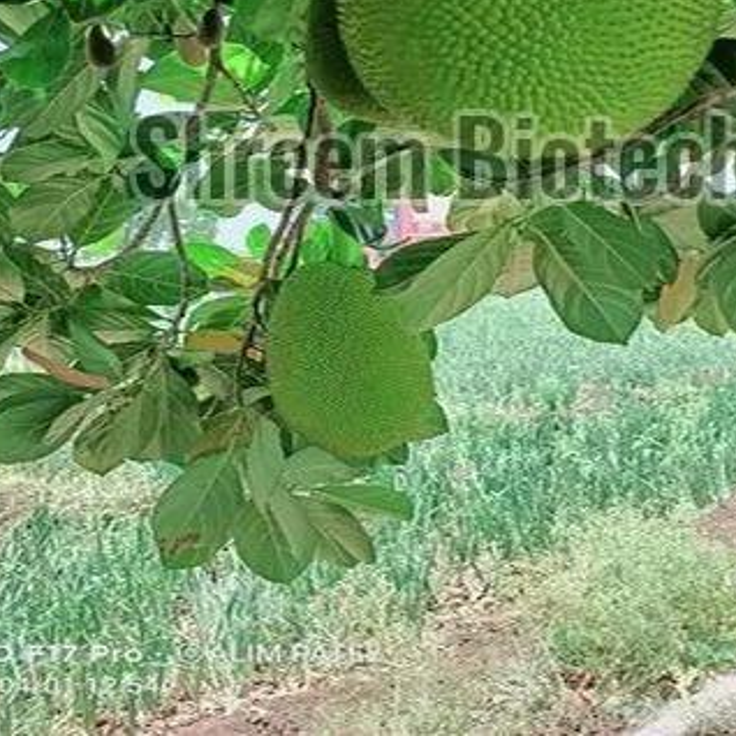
Question: width of the unripe green fruit seen at 348,364? Report lengths in m.
Answer: Approx. 0.17 m

Question: how far away is the unripe green fruit seen at 348,364 from the camera in this shot
Report lengths in m.
Answer: Approx. 2.09 m

